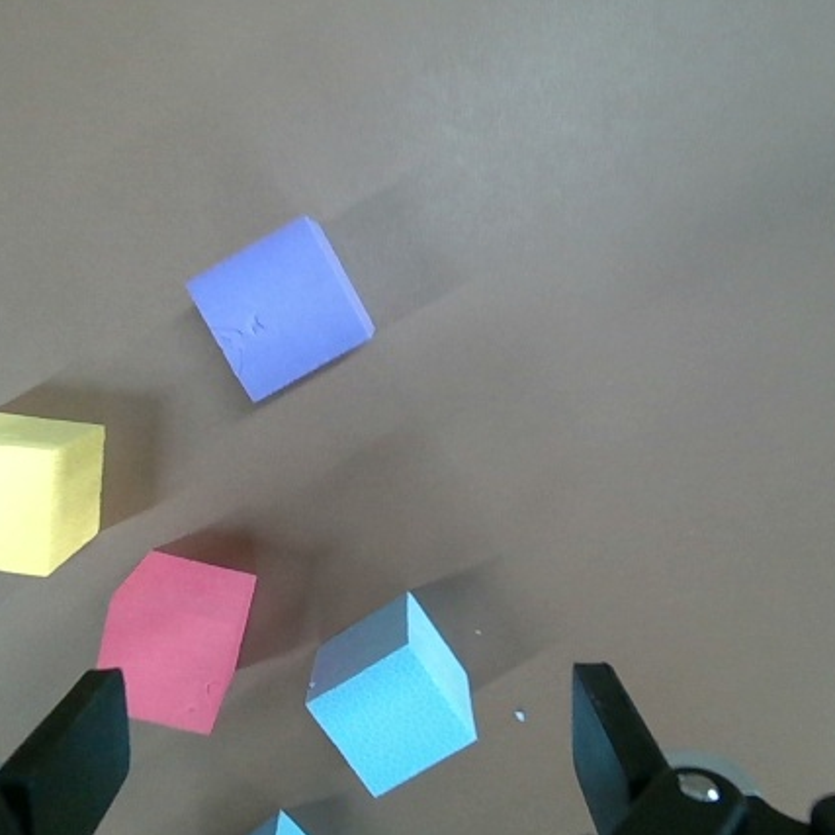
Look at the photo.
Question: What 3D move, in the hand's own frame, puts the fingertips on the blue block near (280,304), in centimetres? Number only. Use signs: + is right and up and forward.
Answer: -3.9, 8.3, 17.3

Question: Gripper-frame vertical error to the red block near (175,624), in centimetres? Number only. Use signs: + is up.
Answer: -6.4

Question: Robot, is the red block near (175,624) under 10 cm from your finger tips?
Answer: No.

